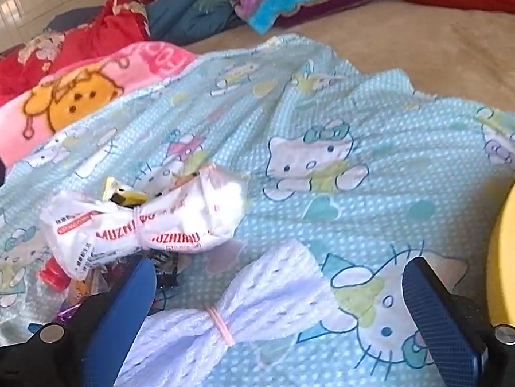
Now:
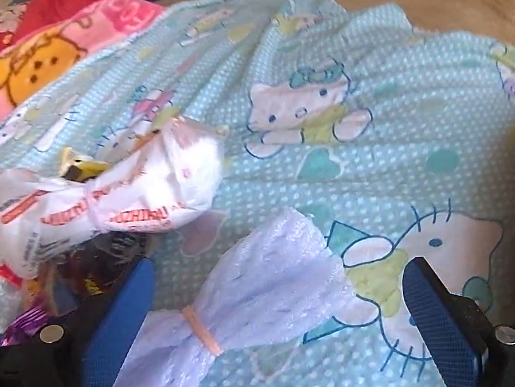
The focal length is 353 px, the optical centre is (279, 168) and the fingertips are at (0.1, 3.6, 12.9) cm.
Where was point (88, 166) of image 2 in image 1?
[130, 195]
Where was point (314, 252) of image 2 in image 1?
[309, 273]
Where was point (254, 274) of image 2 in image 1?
[263, 285]
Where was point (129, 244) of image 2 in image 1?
[163, 261]
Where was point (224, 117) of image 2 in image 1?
[247, 164]
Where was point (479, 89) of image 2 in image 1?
[462, 149]
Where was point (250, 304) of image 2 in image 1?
[258, 306]
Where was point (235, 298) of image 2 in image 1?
[248, 302]
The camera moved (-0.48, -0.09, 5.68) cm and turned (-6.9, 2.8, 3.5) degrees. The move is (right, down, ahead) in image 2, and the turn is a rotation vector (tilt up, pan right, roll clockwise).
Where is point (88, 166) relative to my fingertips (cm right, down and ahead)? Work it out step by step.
In image 1: (130, 195)
Lens distortion: too large to triangulate
Estimated depth ~ 24.3 cm
Right of the camera ~ -14.7 cm
Down from the camera ~ -0.1 cm
From the fingertips = (right, down, depth) - fingertips = (-14.7, -0.1, 24.3) - (0.1, 3.6, 12.9) = (-14.8, -3.7, 11.4) cm
Would closing now pinch that exact spot? no
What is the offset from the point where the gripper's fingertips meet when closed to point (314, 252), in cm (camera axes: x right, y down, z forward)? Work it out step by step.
In image 1: (309, 273)
Lens distortion: too large to triangulate
Estimated depth ~ 15.3 cm
Right of the camera = (x - centre x) * depth / focal length = (314 - 279) * 15.3 / 353 = 1.5 cm
Down from the camera = (y - centre y) * depth / focal length = (252 - 168) * 15.3 / 353 = 3.6 cm
From the fingertips = (right, down, depth) - fingertips = (1.5, 3.6, 15.3) - (0.1, 3.6, 12.9) = (1.4, 0.0, 2.4) cm
Would closing now pinch that exact spot? no
